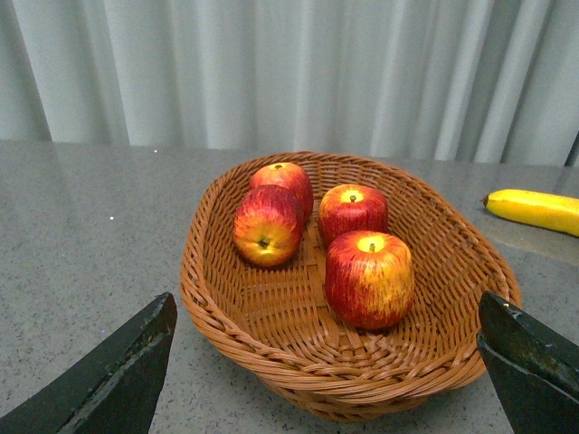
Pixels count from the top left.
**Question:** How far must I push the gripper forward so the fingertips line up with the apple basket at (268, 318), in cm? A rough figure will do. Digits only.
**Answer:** 13

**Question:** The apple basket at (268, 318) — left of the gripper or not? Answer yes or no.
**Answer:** Yes.

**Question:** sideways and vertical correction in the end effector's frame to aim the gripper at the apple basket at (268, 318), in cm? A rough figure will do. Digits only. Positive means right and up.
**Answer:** -3, -14

